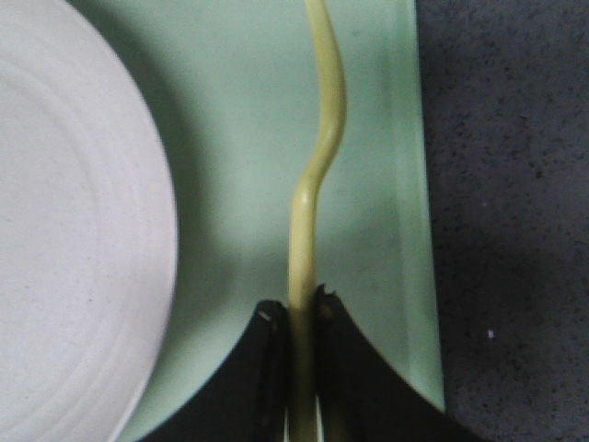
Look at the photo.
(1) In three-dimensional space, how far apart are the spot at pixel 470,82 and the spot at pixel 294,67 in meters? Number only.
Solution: 0.073
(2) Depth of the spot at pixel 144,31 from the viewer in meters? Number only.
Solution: 0.190
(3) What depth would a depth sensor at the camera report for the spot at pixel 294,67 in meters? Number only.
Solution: 0.187
